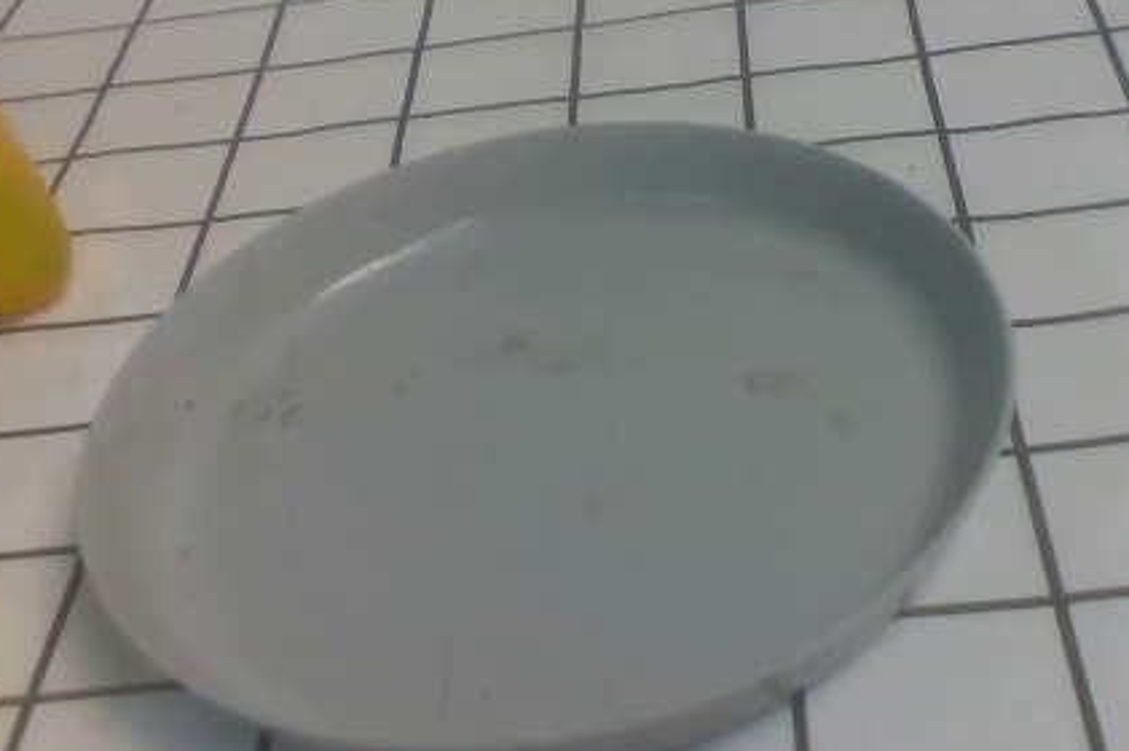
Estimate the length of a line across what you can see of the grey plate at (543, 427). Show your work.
Physical size ≈ 19.8 cm
Edges: (87, 568), (1008, 337)
Apparent size = √((1008 - 87)² + (568 - 337)²) = 950 px
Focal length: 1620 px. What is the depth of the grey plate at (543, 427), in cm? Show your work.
Distance = focal length × physical size / apparent size = 1620 × 19.8 / 950 = 33.8 cm
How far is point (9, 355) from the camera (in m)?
0.43
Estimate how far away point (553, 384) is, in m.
0.38
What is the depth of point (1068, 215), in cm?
41.7
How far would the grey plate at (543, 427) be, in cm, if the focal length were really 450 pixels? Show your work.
Distance = focal length × physical size / apparent size = 450 × 19.8 / 950 = 9.4 cm
